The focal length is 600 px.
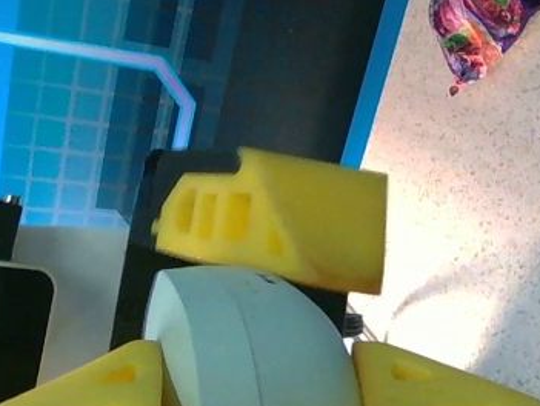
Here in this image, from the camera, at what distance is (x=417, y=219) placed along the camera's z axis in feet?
2.030

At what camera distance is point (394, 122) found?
67.1 cm

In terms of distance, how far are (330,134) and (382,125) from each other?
0.101 metres

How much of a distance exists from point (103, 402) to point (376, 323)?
2.043 ft

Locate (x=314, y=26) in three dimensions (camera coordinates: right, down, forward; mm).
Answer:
(54, -213, 713)

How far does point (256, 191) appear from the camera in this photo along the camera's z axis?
0.402ft

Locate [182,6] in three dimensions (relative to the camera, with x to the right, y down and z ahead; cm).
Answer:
(-9.8, -21.9, 65.5)

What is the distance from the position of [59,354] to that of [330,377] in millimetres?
114

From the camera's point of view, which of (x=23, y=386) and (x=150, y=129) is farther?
(x=150, y=129)

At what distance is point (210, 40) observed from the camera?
681 mm

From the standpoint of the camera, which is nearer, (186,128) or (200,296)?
(200,296)

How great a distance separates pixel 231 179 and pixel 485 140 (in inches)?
17.85

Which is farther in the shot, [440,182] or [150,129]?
[150,129]

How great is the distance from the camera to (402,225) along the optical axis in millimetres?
641

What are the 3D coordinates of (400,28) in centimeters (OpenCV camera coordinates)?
(14.9, -20.0, 67.6)

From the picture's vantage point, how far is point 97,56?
0.649 metres

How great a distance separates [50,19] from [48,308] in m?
0.538

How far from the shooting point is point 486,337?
20.33 inches

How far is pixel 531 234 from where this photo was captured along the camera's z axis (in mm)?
480

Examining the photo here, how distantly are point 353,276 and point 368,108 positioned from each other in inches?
25.67

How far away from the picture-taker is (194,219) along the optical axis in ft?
0.466

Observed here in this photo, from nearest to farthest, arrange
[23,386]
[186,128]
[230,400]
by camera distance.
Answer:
1. [230,400]
2. [23,386]
3. [186,128]

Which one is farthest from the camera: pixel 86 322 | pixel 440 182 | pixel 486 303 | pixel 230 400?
pixel 440 182
